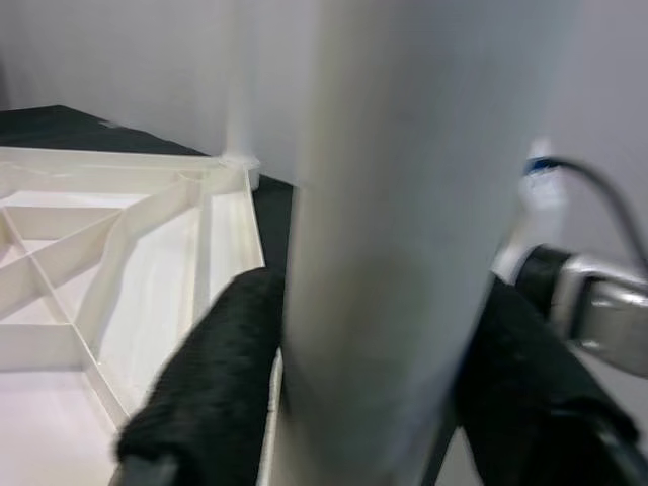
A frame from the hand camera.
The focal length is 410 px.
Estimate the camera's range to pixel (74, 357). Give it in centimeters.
Pixel (74, 357) sits about 23 cm away.
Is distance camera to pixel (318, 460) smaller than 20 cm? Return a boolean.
true
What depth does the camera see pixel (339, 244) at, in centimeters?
Pixel (339, 244) sits about 6 cm away.
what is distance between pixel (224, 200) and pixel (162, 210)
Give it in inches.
Around 3 in, point to point.
